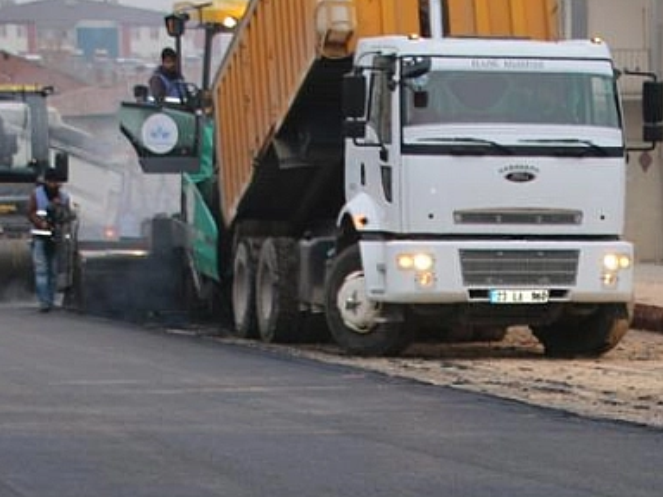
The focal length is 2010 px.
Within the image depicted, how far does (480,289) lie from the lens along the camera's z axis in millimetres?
16472

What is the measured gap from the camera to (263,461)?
997cm

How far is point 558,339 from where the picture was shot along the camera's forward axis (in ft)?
59.3

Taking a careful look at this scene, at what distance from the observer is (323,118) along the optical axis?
18.5 metres

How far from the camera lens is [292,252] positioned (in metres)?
19.0

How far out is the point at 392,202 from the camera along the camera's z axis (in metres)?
16.5

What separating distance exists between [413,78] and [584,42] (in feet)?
5.48

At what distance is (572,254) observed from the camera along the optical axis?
54.6 ft

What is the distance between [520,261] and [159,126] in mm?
6818

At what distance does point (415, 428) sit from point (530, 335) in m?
8.95

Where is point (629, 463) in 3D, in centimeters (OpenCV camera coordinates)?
(149, 108, 1016)

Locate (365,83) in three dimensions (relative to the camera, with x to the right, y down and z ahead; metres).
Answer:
(0.28, -1.36, 16.63)

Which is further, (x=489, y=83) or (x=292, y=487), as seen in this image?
(x=489, y=83)

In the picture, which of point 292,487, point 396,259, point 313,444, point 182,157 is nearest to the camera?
point 292,487

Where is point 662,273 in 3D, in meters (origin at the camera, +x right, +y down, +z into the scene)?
(5.36, 0.41, 32.95)

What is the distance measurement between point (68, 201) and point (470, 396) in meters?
13.5

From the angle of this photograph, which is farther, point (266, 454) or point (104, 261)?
point (104, 261)

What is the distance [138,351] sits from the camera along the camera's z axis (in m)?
17.4

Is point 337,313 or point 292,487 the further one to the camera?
point 337,313

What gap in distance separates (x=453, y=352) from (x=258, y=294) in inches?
95.0

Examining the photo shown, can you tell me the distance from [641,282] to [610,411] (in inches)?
599

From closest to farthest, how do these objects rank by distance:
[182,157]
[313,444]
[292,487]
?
[292,487] → [313,444] → [182,157]

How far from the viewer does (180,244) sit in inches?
904
